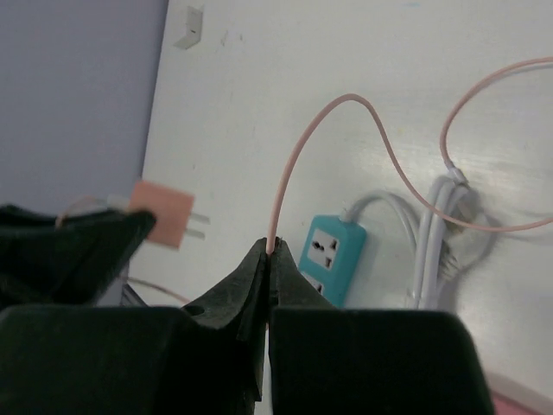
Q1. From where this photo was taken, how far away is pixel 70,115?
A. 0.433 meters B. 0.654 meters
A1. B.

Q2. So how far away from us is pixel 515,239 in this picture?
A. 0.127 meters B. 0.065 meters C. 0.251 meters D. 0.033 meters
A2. C.

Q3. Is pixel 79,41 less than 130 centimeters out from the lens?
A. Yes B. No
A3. A.

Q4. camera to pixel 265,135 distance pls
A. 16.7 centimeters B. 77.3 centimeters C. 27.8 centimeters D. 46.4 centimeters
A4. D.

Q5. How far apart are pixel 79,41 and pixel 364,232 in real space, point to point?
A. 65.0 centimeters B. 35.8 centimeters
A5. A.

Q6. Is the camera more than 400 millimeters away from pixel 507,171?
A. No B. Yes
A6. A.

